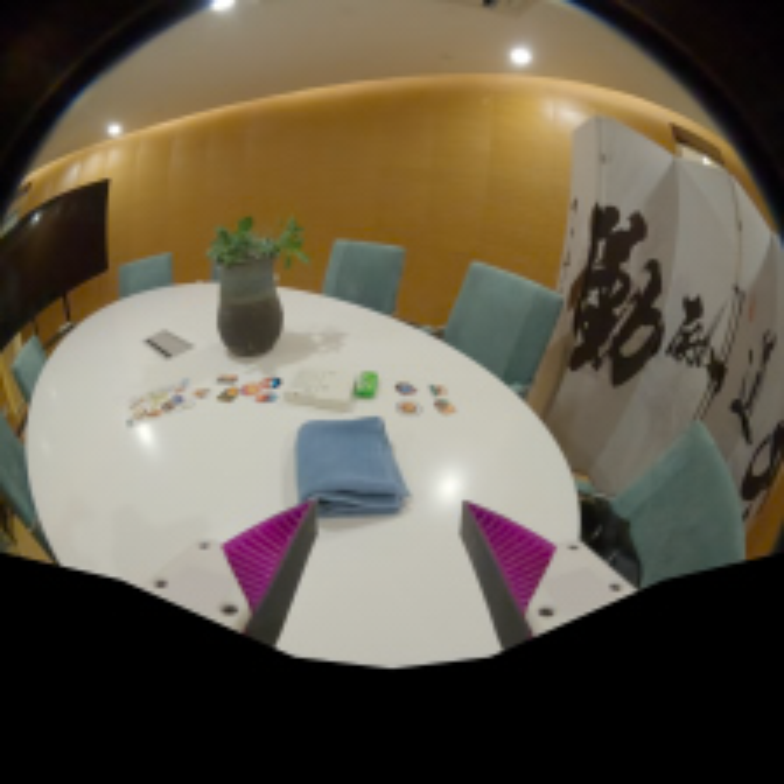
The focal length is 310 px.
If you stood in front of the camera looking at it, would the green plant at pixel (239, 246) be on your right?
Yes.
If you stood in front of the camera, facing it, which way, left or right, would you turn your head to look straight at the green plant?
Right.
